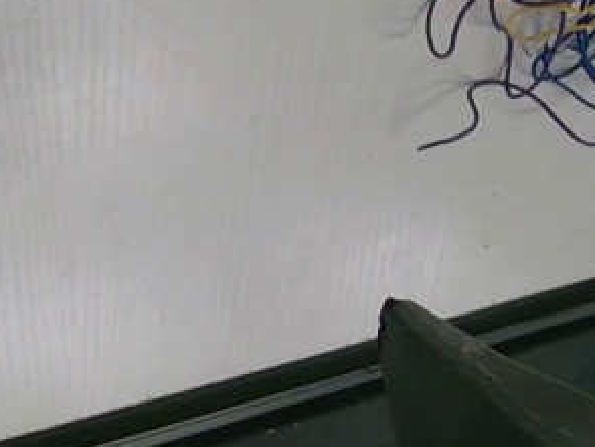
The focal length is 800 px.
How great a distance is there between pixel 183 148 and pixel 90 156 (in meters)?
0.035

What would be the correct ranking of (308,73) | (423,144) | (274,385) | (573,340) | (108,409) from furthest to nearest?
(573,340)
(274,385)
(423,144)
(108,409)
(308,73)

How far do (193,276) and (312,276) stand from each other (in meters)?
0.060

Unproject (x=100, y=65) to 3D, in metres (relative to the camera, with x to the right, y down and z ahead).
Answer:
(-0.062, -0.050, 0.245)

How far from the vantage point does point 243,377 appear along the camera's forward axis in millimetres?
353

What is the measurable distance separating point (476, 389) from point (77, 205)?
0.190m

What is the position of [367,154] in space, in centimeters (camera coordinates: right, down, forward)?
(2.7, -2.8, 32.8)

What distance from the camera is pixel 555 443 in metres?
0.085

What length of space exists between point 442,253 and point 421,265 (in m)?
0.012

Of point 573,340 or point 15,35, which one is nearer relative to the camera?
point 15,35

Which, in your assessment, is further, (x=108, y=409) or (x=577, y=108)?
(x=577, y=108)

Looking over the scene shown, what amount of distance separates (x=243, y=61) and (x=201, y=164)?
40mm

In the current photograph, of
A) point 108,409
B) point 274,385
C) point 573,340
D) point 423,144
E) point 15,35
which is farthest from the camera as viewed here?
point 573,340

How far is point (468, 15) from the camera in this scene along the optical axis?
321mm

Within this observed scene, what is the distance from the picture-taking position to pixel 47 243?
0.870 ft

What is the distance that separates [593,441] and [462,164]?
284 millimetres

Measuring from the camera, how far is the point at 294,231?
0.327 metres

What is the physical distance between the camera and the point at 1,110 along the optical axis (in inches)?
9.21

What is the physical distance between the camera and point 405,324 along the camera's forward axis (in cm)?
13.9

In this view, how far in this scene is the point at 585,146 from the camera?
40.6 centimetres

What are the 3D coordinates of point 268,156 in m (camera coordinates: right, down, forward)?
(-0.012, -0.025, 0.301)

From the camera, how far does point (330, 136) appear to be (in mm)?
312
